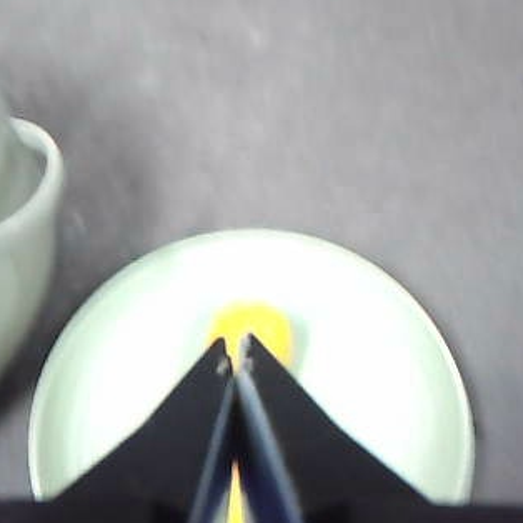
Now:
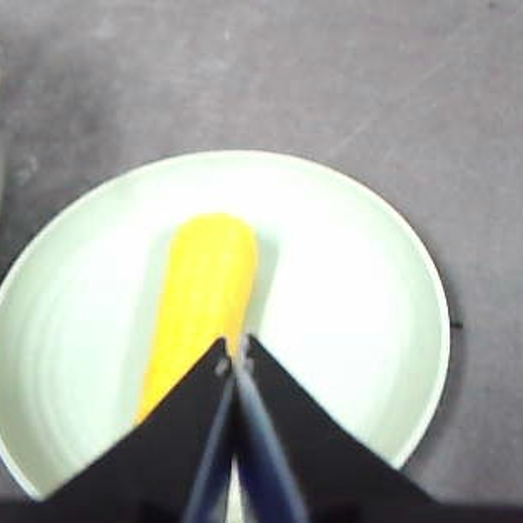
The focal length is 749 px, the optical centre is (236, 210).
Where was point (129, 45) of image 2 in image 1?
[171, 97]
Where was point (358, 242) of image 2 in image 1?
[386, 332]
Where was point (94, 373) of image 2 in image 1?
hidden
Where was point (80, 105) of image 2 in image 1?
[123, 159]
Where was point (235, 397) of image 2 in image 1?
on the gripper
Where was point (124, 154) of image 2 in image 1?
[164, 217]
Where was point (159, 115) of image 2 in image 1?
[198, 176]
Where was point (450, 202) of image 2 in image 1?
[474, 292]
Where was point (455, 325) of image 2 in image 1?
[472, 422]
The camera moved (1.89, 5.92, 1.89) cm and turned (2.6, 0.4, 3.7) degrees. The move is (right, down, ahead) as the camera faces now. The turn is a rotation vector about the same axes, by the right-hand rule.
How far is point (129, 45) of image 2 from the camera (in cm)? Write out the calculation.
Match in image 1: (171, 97)
Lens distortion: small
Without the rotation = (171, 97) rotated by (-2.6, -0.4, -3.7) degrees = (160, 136)
Disparity in y = 136 - 45 = 91 px
Pixels from centre = 136 - 210 = -74 px
Depth = (focal length · move down - pixels from centre · move ahead) / disparity = (749 · 5.92 - (-74) · 1.89) / 91 = (4434.08 - (-139.86)) / 91 = 4573.94 / 91 = 50.3 cm
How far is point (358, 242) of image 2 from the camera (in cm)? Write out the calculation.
Match in image 1: (386, 332)
Lens distortion: small
Without the rotation = (386, 332) rotated by (-2.6, -0.4, -3.7) degrees = (390, 357)
Disparity in y = 357 - 242 = 115 px
Pixels from centre = 357 - 210 = 147 px
Depth = (focal length · move down - pixels from centre · move ahead) / disparity = (749 · 5.92 - 147 · 1.89) / 115 = (4434.08 - 277.83) / 115 = 4156.25 / 115 = 36.1 cm
